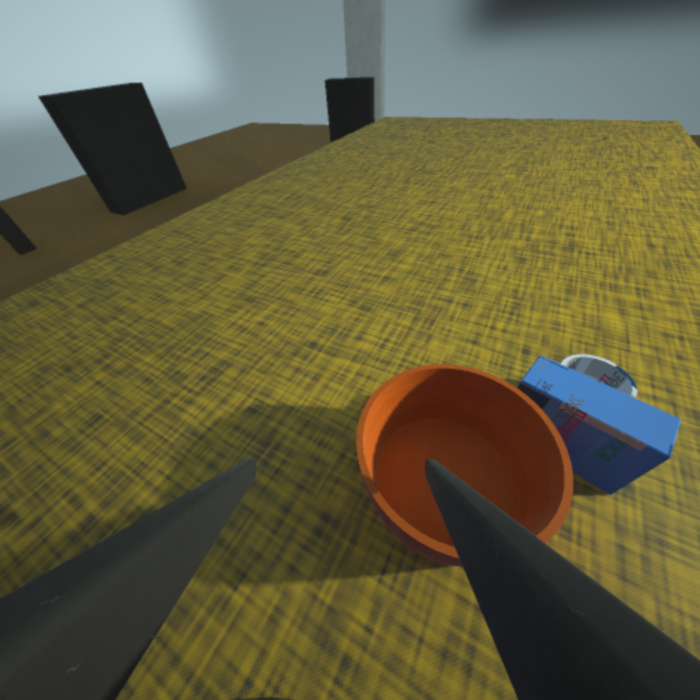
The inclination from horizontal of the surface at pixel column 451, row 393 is 83 deg.
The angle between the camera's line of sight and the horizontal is 46 deg.
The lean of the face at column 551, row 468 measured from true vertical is 4 deg.
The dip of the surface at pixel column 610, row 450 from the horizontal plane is 90 deg.
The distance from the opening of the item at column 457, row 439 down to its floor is 5.8 centimeters.
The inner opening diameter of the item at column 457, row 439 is 11.4 centimeters.
